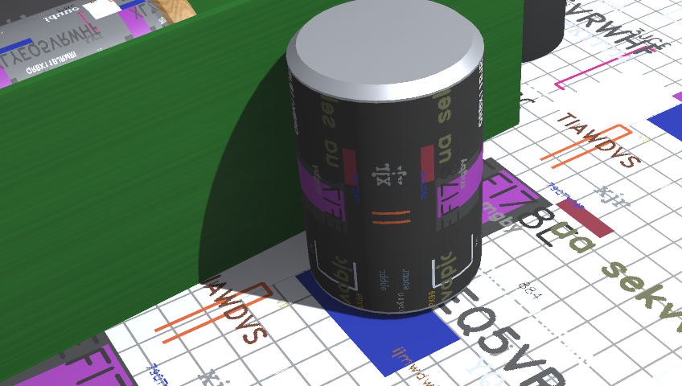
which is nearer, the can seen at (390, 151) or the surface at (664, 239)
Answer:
the can seen at (390, 151)
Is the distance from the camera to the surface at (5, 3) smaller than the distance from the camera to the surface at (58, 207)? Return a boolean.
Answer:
false
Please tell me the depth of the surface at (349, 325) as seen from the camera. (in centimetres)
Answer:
44.0 cm
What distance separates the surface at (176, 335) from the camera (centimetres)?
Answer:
44.2 cm
